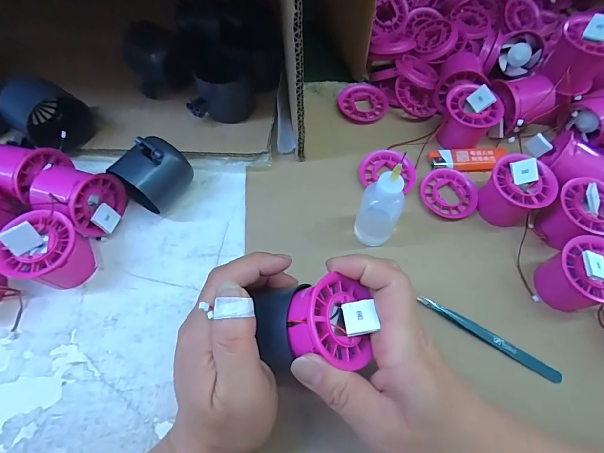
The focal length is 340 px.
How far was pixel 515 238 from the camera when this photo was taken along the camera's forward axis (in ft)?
1.037

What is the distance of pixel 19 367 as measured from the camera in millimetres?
288

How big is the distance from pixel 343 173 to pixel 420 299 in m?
0.153

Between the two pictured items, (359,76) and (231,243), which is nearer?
(231,243)

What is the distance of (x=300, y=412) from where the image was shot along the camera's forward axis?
255 mm

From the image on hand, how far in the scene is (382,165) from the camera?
1.175ft

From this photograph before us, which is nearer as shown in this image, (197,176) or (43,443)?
(43,443)

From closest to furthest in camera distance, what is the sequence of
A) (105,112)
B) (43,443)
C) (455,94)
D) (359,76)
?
(43,443), (455,94), (105,112), (359,76)

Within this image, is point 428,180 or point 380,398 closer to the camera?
point 380,398

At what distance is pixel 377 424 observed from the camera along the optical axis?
18.2 cm

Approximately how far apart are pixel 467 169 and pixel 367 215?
134 millimetres

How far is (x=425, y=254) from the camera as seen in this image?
1.035 ft

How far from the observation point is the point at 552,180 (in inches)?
11.55

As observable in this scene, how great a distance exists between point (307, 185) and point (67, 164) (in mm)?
231

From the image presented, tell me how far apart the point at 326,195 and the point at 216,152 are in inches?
4.82

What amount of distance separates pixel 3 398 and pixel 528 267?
0.446m

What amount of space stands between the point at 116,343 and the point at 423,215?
0.970 feet

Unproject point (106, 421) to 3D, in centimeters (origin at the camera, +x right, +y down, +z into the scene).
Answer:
(-14.7, 14.7, 27.1)

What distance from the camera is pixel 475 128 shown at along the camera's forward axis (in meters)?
0.336

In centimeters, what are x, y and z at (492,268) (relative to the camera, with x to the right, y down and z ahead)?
(17.8, 3.9, 30.8)

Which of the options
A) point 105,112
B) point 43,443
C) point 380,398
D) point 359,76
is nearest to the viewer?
point 380,398

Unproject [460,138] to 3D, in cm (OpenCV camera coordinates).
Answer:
(16.5, -9.1, 34.7)

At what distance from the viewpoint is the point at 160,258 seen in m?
0.328
